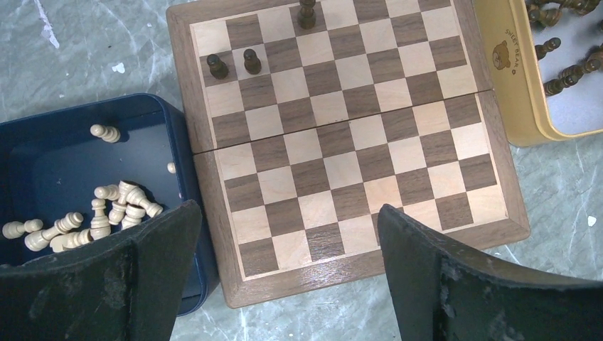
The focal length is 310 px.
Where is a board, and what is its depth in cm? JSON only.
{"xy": [358, 128], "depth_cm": 28.4}
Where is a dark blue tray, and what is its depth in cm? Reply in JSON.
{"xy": [59, 163], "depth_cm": 29.9}
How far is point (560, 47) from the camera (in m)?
0.315
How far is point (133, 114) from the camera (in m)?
0.292
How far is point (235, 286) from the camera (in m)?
0.274
